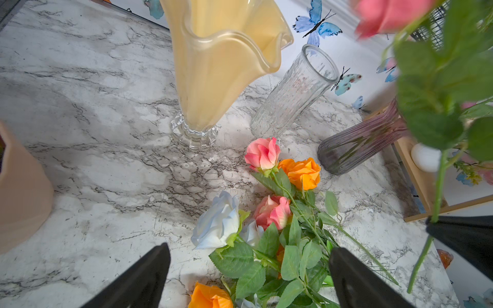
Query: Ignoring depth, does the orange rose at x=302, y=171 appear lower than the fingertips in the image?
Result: No.
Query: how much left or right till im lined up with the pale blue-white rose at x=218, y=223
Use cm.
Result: Left 3.5 centimetres.
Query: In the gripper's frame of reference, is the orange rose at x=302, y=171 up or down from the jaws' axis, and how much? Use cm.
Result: Down 8.0 centimetres.
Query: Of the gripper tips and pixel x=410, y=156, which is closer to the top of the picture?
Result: Pixel x=410, y=156.
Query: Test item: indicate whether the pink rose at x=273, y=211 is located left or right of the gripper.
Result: Right.
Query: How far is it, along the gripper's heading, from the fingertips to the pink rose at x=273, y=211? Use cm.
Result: 14.6 centimetres.
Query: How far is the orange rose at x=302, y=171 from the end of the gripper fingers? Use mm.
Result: 249 millimetres.
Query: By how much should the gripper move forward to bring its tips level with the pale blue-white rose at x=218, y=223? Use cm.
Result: 8.4 centimetres.
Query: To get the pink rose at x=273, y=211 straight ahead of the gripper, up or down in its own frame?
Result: Down.
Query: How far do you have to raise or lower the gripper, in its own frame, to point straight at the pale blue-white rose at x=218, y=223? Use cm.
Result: Down 6.7 centimetres.
